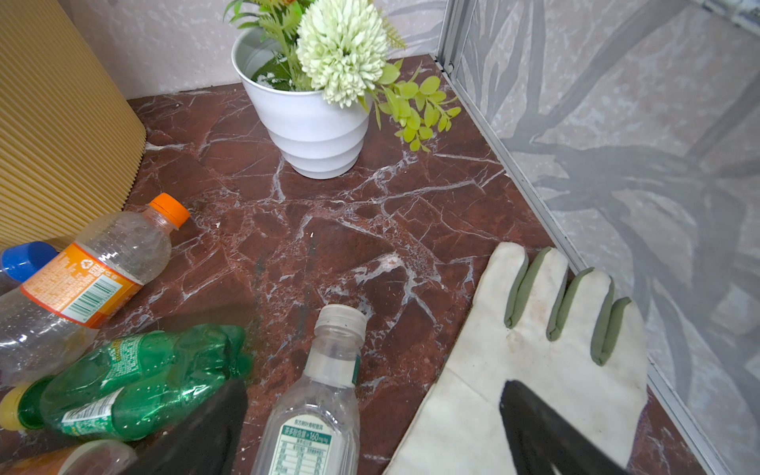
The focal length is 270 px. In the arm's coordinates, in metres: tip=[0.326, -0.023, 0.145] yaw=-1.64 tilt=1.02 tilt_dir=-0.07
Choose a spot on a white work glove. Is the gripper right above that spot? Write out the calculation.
White work glove: pixel (534, 370)
Spot straight below the gripper: (368, 405)
Error right in the image ~ 0.133 m
Error up in the image ~ 0.019 m
Image right, in the arm's axes = (cos(yaw), sin(yaw)) = (cos(-1.64), sin(-1.64)) = (-0.069, -0.998)
Image up, in the arm's axes = (-sin(yaw), cos(yaw)) = (0.998, -0.069)
Move = error right * image right + error up * image up = 0.133 * (-0.069, -0.998) + 0.019 * (0.998, -0.069) = (0.010, -0.134) m
Goal = tip + move = (0.326, -0.023) + (0.010, -0.134) = (0.336, -0.157) m
Length of the move = sqrt(0.010**2 + (-0.134)**2) = 0.134 m
Lined up (within 0.02 m)? 0.134 >= 0.02, so no
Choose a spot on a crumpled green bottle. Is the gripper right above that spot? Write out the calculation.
Crumpled green bottle: pixel (135, 382)
Spot straight below the gripper: (368, 405)
Error right in the image ~ -0.158 m
Error up in the image ~ 0.012 m
Image right, in the arm's axes = (cos(yaw), sin(yaw)) = (cos(-1.64), sin(-1.64)) = (-0.069, -0.998)
Image up, in the arm's axes = (-sin(yaw), cos(yaw)) = (0.998, -0.069)
Move = error right * image right + error up * image up = -0.158 * (-0.069, -0.998) + 0.012 * (0.998, -0.069) = (0.023, 0.157) m
Goal = tip + move = (0.326, -0.023) + (0.023, 0.157) = (0.349, 0.134) m
Length of the move = sqrt(0.023**2 + 0.157**2) = 0.159 m
Lined up (within 0.02 m)? 0.159 >= 0.02, so no
